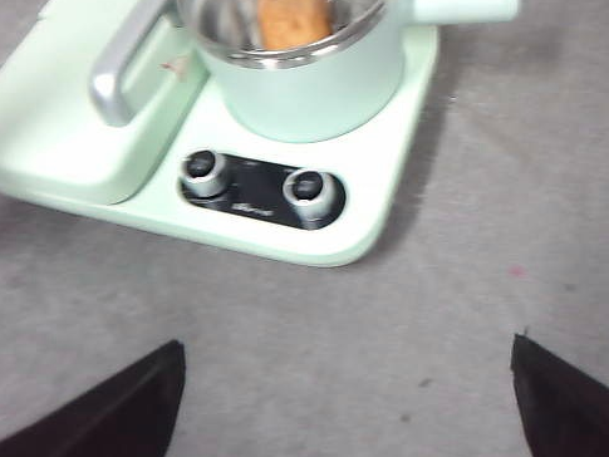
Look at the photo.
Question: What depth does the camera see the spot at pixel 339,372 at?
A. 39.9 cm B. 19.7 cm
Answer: A.

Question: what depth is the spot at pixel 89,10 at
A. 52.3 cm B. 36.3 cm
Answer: A.

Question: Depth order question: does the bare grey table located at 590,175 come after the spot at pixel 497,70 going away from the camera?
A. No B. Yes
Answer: A.

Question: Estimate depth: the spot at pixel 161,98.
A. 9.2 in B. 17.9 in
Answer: B.

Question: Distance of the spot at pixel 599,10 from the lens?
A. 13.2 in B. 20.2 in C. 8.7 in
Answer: B.

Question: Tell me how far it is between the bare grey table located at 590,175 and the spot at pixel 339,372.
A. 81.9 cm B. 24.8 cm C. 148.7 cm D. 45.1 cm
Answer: B.

